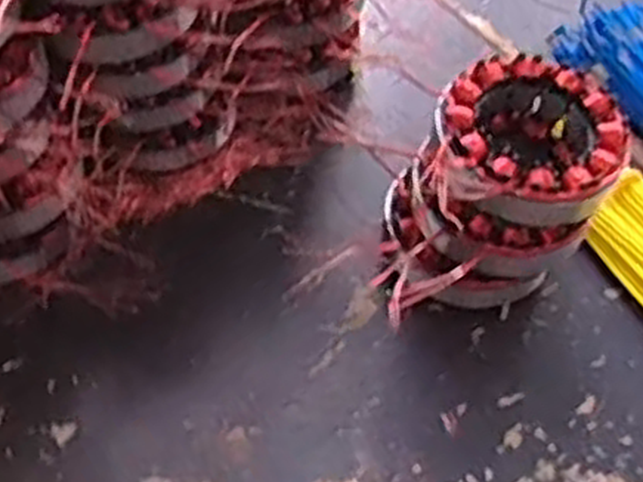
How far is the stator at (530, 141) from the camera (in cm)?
45.7
